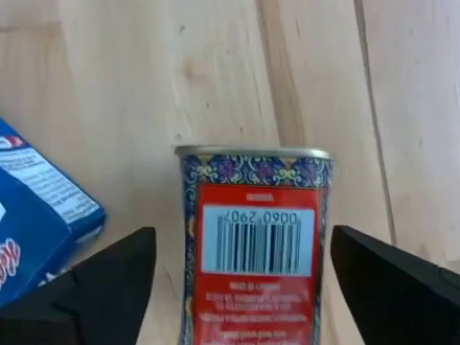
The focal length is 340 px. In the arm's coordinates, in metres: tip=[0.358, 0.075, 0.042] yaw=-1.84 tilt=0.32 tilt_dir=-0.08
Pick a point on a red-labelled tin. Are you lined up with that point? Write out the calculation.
Red-labelled tin: pixel (252, 251)
Where the gripper would land: (252, 243)
Offset right in the picture ~ -0.001 m
Offset up in the picture ~ 0.002 m
Picture right, in the arm's axes = (cos(yaw), sin(yaw)) = (cos(-1.84), sin(-1.84)) = (-0.266, -0.964)
Picture up, in the arm's axes = (-sin(yaw), cos(yaw)) = (0.964, -0.266)
Move = offset right * picture right + offset up * picture up = -0.001 * (-0.266, -0.964) + 0.002 * (0.964, -0.266) = (0.002, 0.000) m
New position = tip + move = (0.358, 0.075) + (0.002, 0.000) = (0.360, 0.075) m
Distance to move = sqrt(0.002**2 + 0.000**2) = 0.002 m
Lined up (within 0.02 m)? 0.002 < 0.02, so yes
